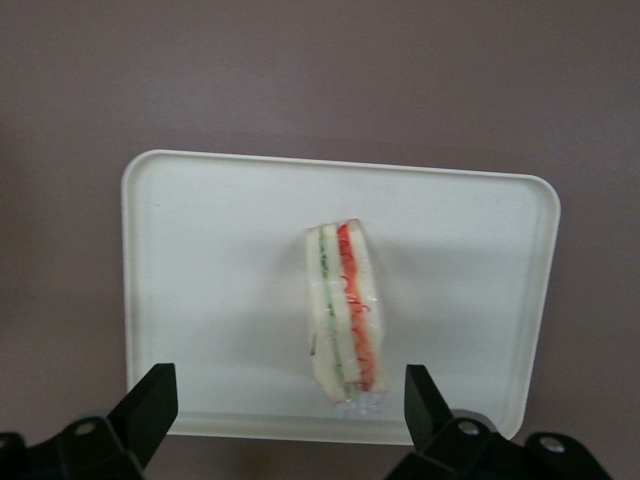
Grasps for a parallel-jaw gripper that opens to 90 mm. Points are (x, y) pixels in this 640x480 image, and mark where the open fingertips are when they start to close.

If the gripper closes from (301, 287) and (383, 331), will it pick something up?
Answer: No

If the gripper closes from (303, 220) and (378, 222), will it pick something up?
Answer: No

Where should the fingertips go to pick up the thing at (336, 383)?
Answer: [[295, 313], [390, 306]]

